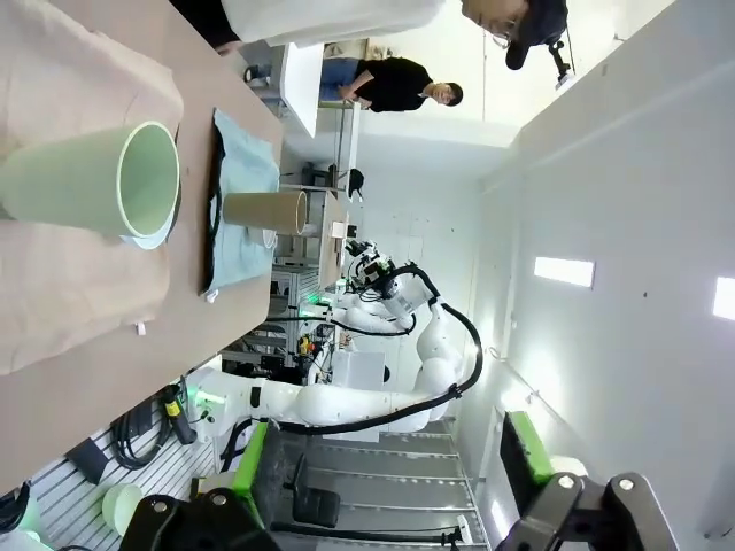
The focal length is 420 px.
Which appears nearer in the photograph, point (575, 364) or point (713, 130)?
point (713, 130)

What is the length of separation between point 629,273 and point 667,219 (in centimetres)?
42.3

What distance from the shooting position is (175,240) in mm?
627

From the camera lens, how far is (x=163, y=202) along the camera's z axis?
1.017 ft

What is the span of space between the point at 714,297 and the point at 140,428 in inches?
79.33

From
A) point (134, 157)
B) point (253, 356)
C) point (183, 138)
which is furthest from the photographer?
point (253, 356)

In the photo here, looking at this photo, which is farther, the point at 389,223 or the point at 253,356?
the point at 389,223

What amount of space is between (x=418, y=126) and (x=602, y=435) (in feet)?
11.608

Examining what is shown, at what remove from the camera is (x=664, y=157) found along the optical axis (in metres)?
1.675

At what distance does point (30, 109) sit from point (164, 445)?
841mm

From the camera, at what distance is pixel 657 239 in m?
1.753

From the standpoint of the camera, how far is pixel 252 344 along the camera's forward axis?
10.052 ft

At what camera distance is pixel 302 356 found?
2.595 m

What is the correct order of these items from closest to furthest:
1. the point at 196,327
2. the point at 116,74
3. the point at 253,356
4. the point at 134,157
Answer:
the point at 134,157
the point at 116,74
the point at 196,327
the point at 253,356

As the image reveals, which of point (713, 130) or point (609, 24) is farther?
point (609, 24)

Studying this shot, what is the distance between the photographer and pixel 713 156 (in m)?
1.297

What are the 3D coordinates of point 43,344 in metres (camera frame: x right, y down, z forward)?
(-0.326, 0.064, 0.327)

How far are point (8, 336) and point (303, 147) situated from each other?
465.9 centimetres

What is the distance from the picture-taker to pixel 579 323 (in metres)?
2.525

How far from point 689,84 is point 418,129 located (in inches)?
124.98

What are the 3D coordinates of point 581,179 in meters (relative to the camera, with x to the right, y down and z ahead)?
(1.498, -0.709, 2.588)

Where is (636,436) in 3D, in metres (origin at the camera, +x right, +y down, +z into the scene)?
(1.385, 0.796, 1.720)

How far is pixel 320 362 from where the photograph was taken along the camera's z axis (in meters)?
2.824
